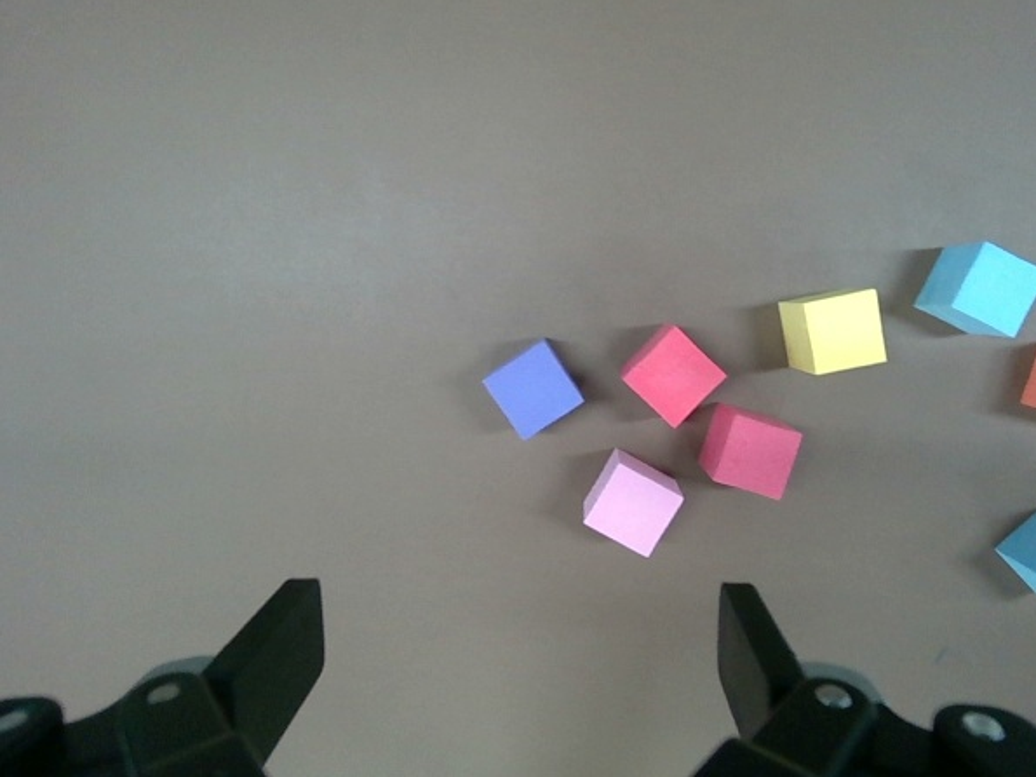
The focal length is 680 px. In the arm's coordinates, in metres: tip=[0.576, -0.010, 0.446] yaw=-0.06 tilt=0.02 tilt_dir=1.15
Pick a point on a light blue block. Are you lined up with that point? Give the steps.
Light blue block: at (531, 389)
Going straight down, the gripper lands at: (547, 411)
Gap right in the image: about -0.012 m
Gap up in the image: about 0.018 m
Image right, in the arm's axes = (cos(yaw), sin(yaw)) = (cos(-0.06), sin(-0.06)) = (0.998, -0.060)
Image up, in the arm's axes = (-sin(yaw), cos(yaw)) = (0.060, 0.998)
Move = gap right * image right + gap up * image up = -0.012 * (0.998, -0.060) + 0.018 * (0.060, 0.998) = (-0.011, 0.019) m
New position = tip + move = (0.576, -0.010) + (-0.011, 0.019) = (0.565, 0.009) m
Distance to move = sqrt((-0.011)^2 + 0.019^2) = 0.022 m
Lined up (within 0.02 m)? 0.022 >= 0.02, so no
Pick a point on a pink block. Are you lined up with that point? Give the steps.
Pink block: at (632, 502)
Going straight down, the gripper lands at: (547, 411)
Gap right in the image: about 0.070 m
Gap up in the image: about -0.079 m
Image right, in the arm's axes = (cos(yaw), sin(yaw)) = (cos(-0.06), sin(-0.06)) = (0.998, -0.060)
Image up, in the arm's axes = (-sin(yaw), cos(yaw)) = (0.060, 0.998)
Move = gap right * image right + gap up * image up = 0.070 * (0.998, -0.060) + (-0.079) * (0.060, 0.998) = (0.065, -0.083) m
New position = tip + move = (0.576, -0.010) + (0.065, -0.083) = (0.641, -0.093) m
Distance to move = sqrt(0.065^2 + (-0.083)^2) = 0.105 m
Lined up (within 0.02 m)? 0.105 >= 0.02, so no
